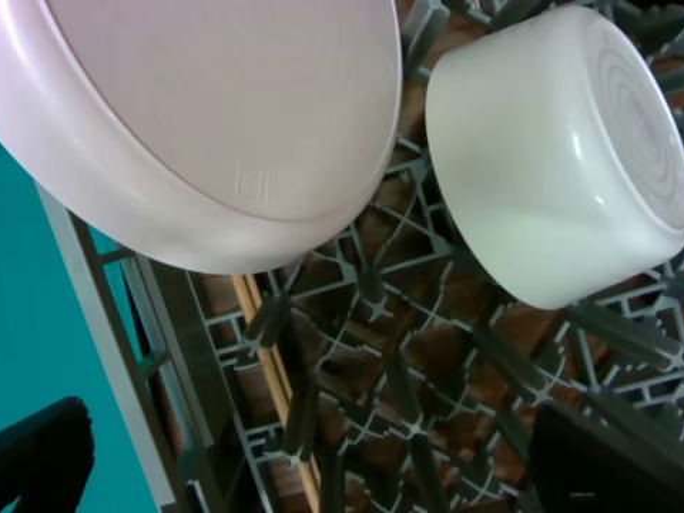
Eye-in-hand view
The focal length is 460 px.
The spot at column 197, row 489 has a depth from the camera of 211 millimetres.
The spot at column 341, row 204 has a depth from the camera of 170 millimetres.
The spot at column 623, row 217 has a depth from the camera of 149 millimetres.
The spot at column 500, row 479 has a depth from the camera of 287 millimetres.
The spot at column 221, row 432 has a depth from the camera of 245 millimetres.
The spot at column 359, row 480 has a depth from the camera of 275 millimetres.
